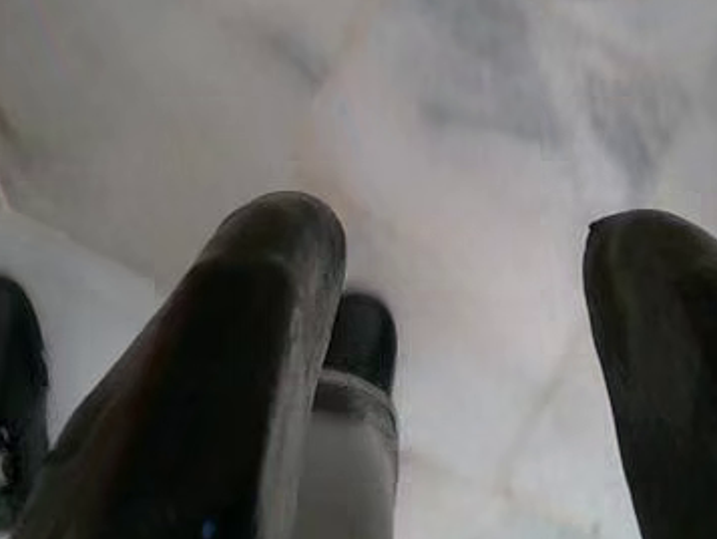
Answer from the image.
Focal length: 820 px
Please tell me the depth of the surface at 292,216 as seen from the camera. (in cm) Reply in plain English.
The distance from the camera to the surface at 292,216 is 9.4 centimeters.
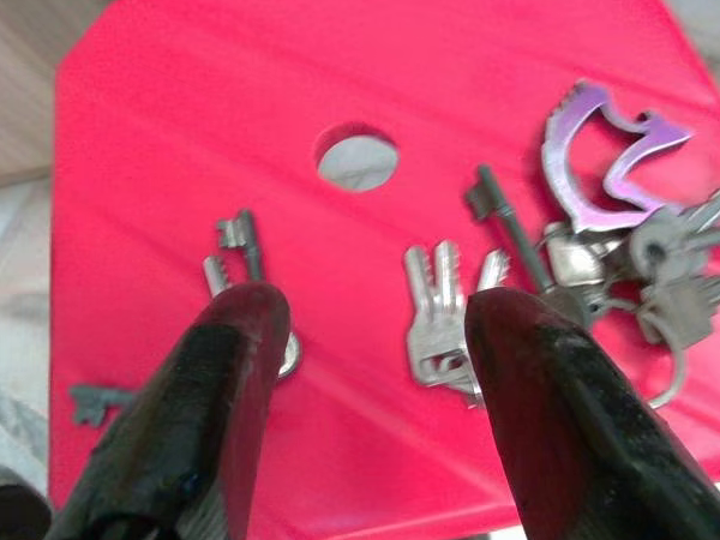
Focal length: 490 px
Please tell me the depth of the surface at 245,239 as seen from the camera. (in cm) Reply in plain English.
The distance from the camera to the surface at 245,239 is 17.3 centimeters.
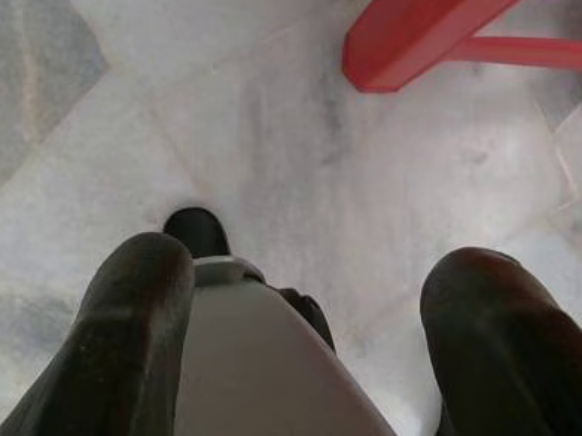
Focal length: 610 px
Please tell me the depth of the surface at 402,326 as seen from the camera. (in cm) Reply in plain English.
The distance from the camera to the surface at 402,326 is 65.4 centimeters.
